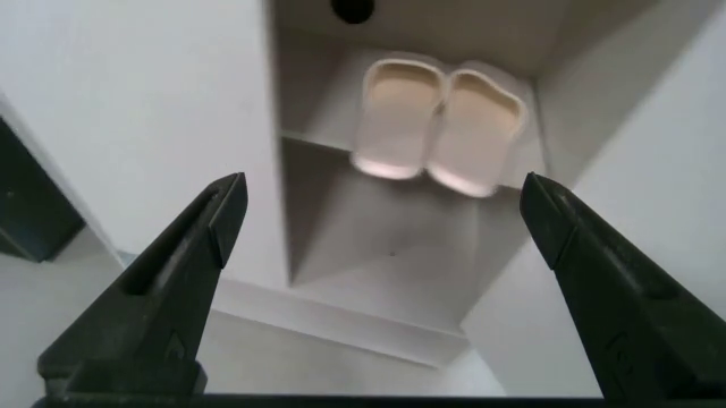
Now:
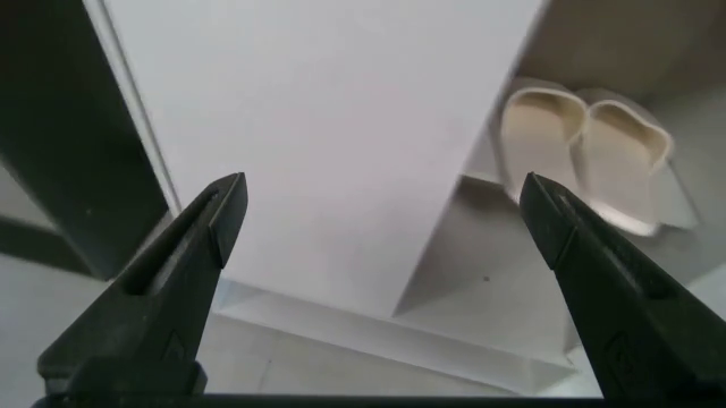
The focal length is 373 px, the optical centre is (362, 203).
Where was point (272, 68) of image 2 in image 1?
[73, 40]
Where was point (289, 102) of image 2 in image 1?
[101, 73]
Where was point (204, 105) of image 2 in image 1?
[34, 79]
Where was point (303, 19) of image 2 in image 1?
out of view
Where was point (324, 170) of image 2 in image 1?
[158, 140]
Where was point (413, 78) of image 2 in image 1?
[191, 44]
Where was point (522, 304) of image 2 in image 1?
[430, 282]
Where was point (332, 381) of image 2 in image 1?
[256, 359]
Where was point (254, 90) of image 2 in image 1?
[68, 62]
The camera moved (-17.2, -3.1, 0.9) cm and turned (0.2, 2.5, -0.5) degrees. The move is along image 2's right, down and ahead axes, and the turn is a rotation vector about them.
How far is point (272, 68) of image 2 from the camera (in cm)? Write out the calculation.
Same point in image 1: (73, 40)
Lens distortion: small
Corrected for the turn = (73, 40) rotated by (-0.2, -2.5, 0.5) degrees = (48, 33)
Disparity in x = 48 - 272 = -224 px
Pixels from centre = 48 - 362 = -314 px
Depth = (focal length * move right - pixels from centre * move ahead) / disparity = (373 * (-17.2) - (-314) * 0.9) / (-224) = (-6415.6 - (-282.6)) / (-224) = -6133 / (-224) = 27.4 cm
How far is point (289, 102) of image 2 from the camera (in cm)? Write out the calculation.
Same point in image 1: (101, 73)
Lens distortion: small
Corrected for the turn = (101, 73) rotated by (-0.2, -2.5, 0.5) degrees = (78, 68)
Disparity in x = 78 - 289 = -211 px
Pixels from centre = 78 - 362 = -284 px
Depth = (focal length * move right - pixels from centre * move ahead) / disparity = (373 * (-17.2) - (-284) * 0.9) / (-211) = (-6415.6 - (-255.6)) / (-211) = -6160 / (-211) = 29.2 cm
